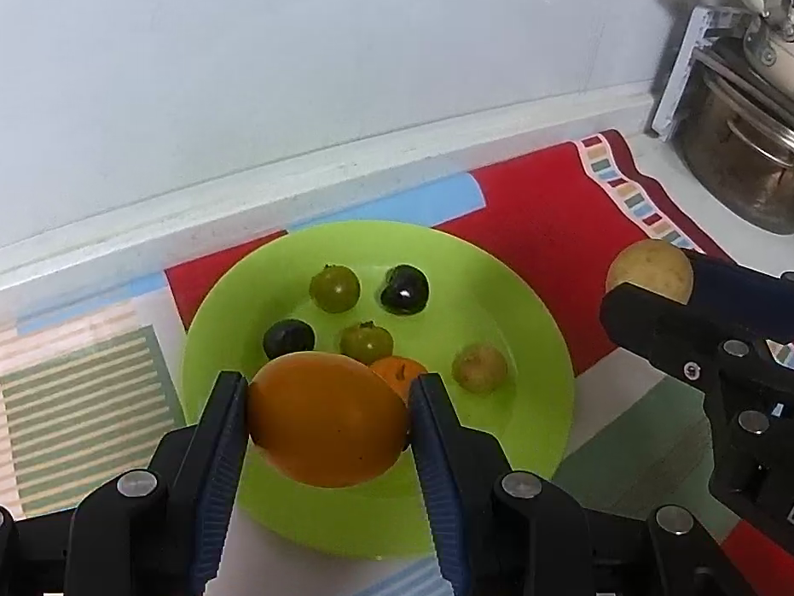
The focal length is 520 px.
The width of the small orange partly hidden near (327, 423) is 3.3 centimetres.
Of the pair the green plate near (478, 300) and the yellow-green fruit near (654, 265), the one farther out is the green plate.
The z-distance from the camera to the small orange partly hidden near (327, 423) is 9.7 centimetres.
